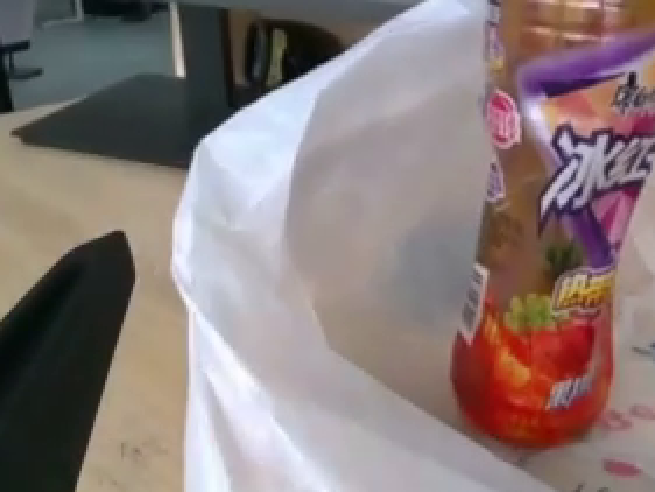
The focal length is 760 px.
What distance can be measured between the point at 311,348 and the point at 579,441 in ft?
0.405

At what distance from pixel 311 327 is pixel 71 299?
0.548 ft

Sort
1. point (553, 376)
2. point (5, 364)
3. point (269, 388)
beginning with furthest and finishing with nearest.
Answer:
point (553, 376)
point (269, 388)
point (5, 364)

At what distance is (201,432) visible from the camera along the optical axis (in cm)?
23.0

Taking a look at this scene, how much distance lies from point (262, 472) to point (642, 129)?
0.155 m

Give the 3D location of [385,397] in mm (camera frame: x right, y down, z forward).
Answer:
(20, 51, 252)

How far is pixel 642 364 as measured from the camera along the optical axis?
340 mm

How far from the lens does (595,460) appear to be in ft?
0.934

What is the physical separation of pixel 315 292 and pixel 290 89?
10.1 centimetres

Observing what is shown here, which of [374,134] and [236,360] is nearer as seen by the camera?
[236,360]

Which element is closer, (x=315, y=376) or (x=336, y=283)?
(x=315, y=376)

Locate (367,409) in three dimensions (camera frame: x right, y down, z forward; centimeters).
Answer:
(1.3, 5.2, 23.8)

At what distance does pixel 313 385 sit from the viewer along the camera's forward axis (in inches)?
9.09

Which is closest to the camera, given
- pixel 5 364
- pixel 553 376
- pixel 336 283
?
pixel 5 364

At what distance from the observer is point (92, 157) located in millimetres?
593

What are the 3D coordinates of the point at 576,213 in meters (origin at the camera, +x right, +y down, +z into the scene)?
(0.082, -0.010, 0.246)

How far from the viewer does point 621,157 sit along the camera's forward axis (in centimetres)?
23.7

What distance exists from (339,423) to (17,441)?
150mm

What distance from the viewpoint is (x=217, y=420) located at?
0.744 feet

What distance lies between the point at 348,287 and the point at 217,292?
0.113 metres

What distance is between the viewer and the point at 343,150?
1.010ft

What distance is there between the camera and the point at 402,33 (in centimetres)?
28.1

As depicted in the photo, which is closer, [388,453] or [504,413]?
[388,453]
